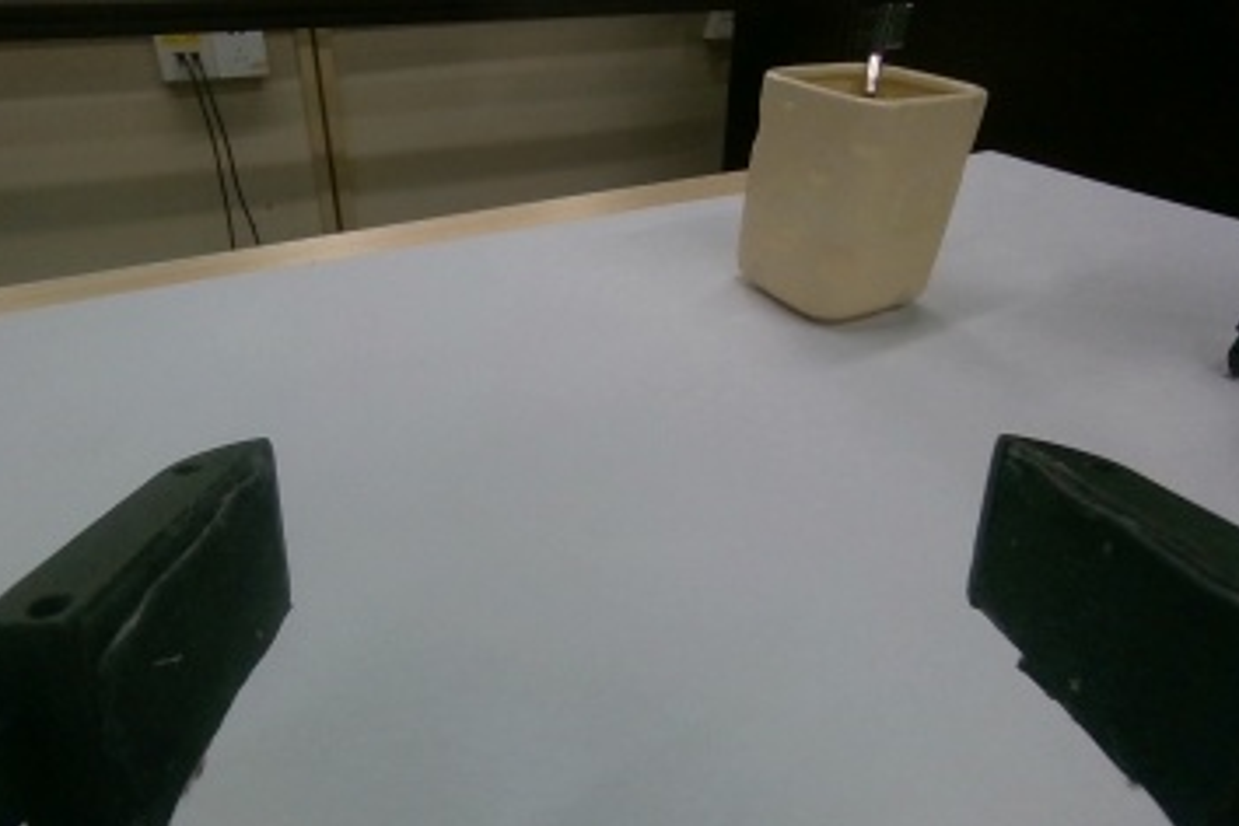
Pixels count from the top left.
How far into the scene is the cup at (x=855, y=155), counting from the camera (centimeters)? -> 33.3 centimeters
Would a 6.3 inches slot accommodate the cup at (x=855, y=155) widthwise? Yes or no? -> yes
